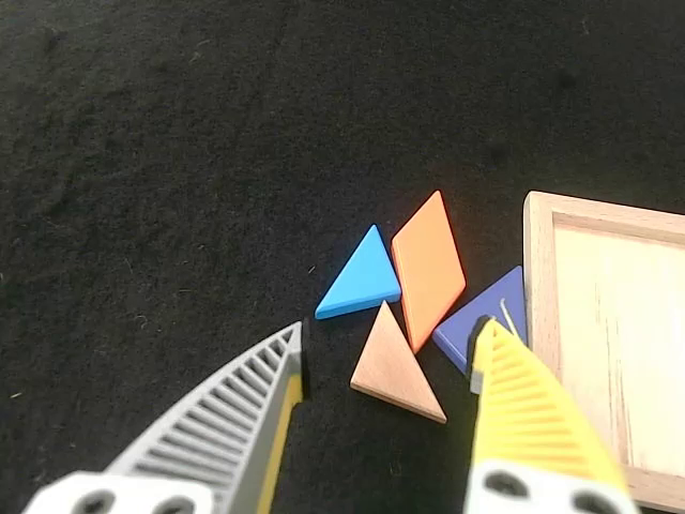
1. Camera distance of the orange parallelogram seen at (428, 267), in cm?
About 19.1 centimeters from the camera.
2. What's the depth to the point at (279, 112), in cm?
Its depth is about 24.4 centimeters.
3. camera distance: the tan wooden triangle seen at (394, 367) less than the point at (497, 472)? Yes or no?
no
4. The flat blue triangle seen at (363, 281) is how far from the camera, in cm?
That's 18.7 centimeters.
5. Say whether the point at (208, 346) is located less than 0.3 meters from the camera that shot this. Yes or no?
yes
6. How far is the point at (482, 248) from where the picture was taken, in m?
The point at (482, 248) sits about 0.208 meters away.
